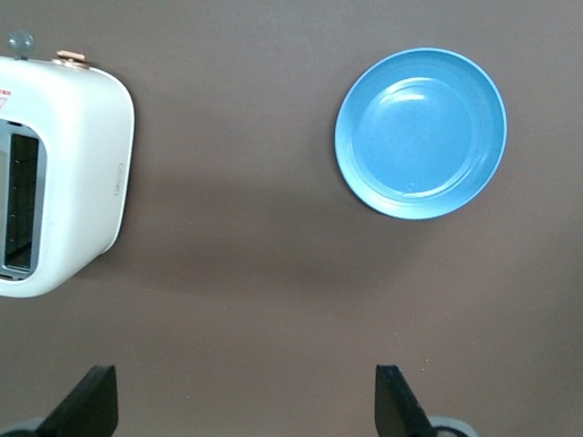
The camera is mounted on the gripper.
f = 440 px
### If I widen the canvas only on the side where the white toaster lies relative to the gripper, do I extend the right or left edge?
Left

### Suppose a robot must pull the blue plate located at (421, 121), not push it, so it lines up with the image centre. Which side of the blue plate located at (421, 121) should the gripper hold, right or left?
Left

